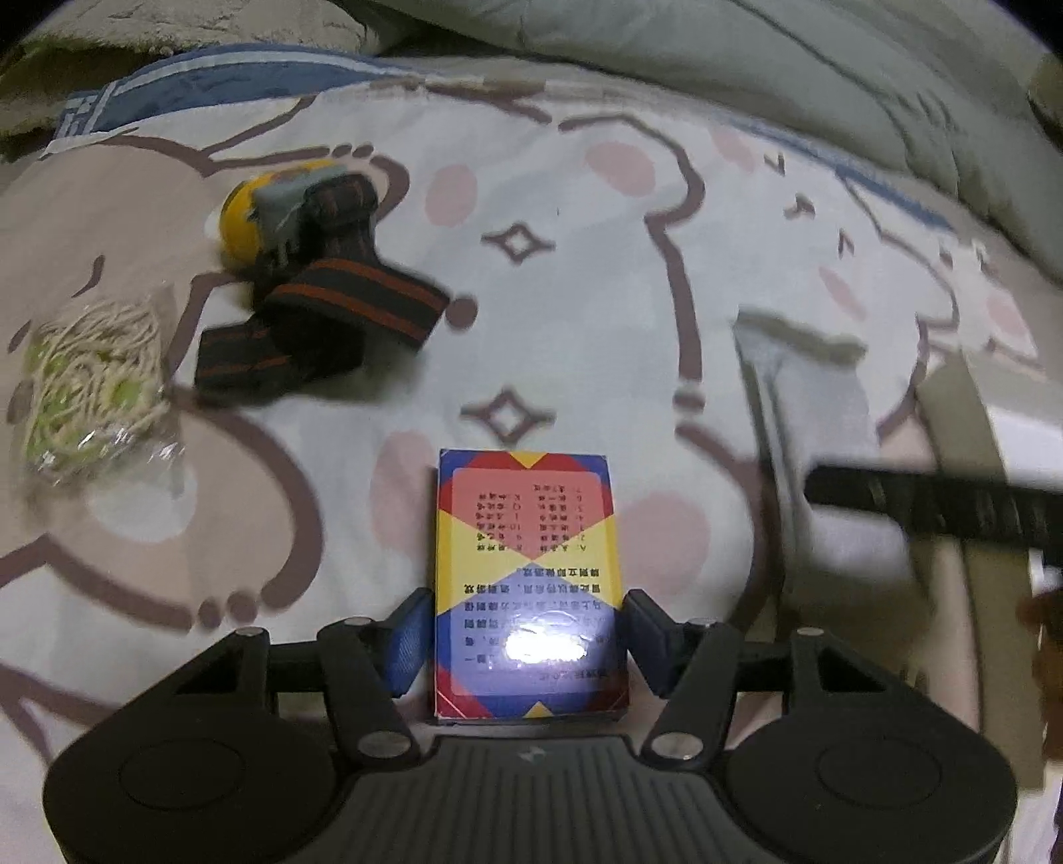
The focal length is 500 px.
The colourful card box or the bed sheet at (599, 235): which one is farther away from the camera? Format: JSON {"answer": "bed sheet"}
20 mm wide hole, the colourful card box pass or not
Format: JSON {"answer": false}
